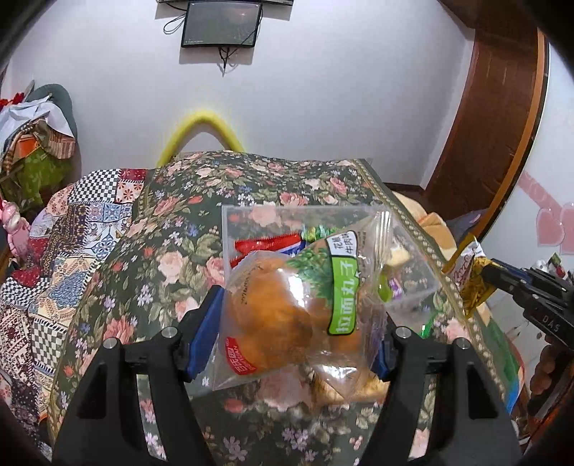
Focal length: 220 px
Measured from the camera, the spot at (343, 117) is 135.2 centimeters away.
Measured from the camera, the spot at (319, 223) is 30.6 centimeters away.
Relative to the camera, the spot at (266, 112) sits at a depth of 119.9 centimeters.
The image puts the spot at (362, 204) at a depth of 48.6 centimeters.
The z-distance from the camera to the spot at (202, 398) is 16.5 centimeters.
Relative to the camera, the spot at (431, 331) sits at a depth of 24.1 centimeters.
